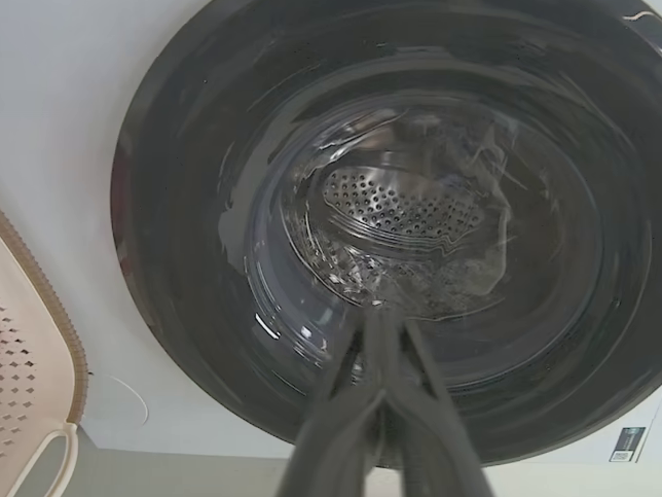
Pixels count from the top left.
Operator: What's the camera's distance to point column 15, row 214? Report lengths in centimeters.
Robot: 48.2 centimeters
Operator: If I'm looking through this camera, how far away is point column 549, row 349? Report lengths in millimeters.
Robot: 445 millimeters
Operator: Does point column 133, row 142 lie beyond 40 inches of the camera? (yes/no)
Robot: No
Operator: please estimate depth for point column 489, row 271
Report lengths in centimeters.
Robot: 46.2 centimeters
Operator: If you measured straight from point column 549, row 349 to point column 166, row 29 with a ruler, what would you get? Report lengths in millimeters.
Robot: 407 millimeters
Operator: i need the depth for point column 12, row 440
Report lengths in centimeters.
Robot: 47.6 centimeters
